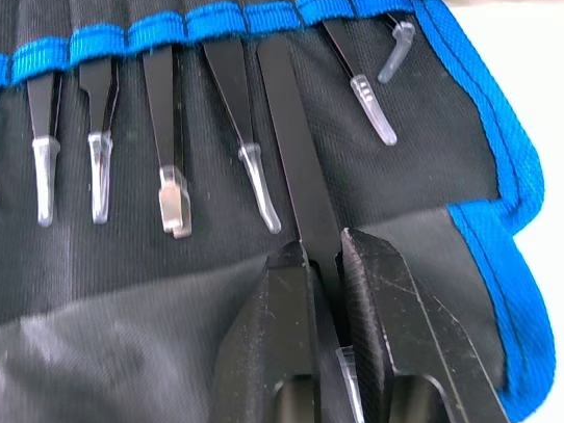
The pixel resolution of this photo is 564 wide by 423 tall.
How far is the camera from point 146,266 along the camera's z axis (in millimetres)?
96

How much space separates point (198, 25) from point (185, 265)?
0.072m

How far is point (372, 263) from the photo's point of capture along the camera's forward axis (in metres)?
0.077

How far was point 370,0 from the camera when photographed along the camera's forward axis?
5.22 inches

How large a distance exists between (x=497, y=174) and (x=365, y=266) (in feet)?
0.224

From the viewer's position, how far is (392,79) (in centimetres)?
12.4

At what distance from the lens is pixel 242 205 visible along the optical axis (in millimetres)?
104

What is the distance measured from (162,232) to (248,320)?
4.2 centimetres

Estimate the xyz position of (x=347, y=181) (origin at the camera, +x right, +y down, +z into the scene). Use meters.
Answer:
(0.017, -0.008, 0.107)

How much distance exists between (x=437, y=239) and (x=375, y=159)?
1.06 inches

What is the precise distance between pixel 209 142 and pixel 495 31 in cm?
11.5

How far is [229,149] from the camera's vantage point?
11.0cm

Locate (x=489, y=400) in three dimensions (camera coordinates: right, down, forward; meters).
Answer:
(0.028, 0.026, 0.054)

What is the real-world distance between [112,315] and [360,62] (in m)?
0.098

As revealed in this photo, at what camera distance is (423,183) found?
108 mm

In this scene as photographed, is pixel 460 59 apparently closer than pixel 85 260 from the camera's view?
No

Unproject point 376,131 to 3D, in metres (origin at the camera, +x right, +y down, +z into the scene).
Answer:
(0.027, -0.023, 0.115)

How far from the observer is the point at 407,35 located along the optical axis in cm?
12.6

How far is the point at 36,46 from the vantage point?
0.379 ft

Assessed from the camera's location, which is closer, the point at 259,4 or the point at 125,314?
the point at 125,314
